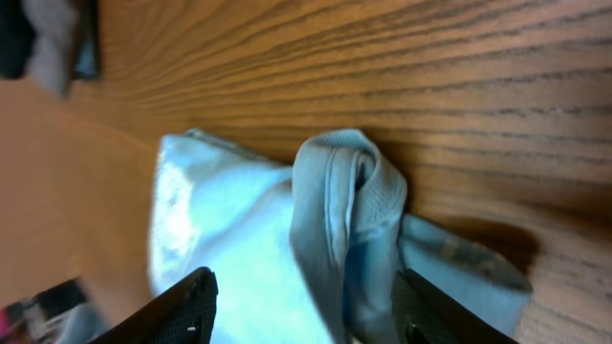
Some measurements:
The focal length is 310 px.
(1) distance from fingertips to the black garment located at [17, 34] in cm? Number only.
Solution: 41.0
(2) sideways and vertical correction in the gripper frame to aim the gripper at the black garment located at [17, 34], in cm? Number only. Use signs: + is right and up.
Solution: (-29.8, 6.7)
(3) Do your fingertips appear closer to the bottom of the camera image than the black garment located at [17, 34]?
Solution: yes
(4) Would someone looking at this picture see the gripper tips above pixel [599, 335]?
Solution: yes
